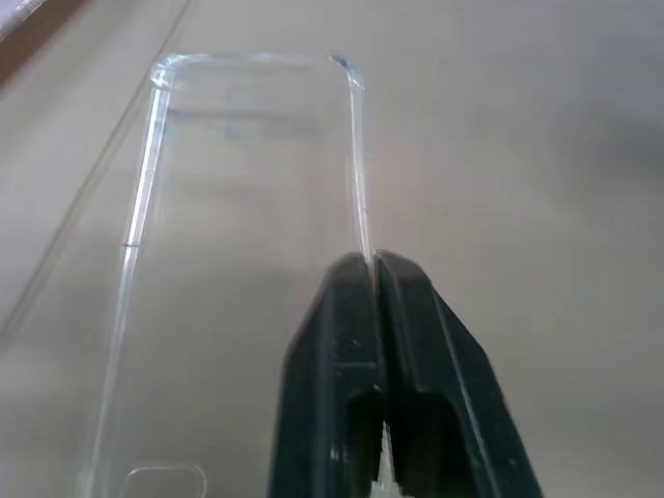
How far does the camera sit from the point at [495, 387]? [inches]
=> about 2.4 in
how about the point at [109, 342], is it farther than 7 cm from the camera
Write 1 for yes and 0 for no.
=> 1
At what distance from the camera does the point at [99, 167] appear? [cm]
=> about 13.8 cm
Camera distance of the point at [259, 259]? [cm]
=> about 11.8 cm
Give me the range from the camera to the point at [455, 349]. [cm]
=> about 6.2 cm
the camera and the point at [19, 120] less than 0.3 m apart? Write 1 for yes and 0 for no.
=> 1
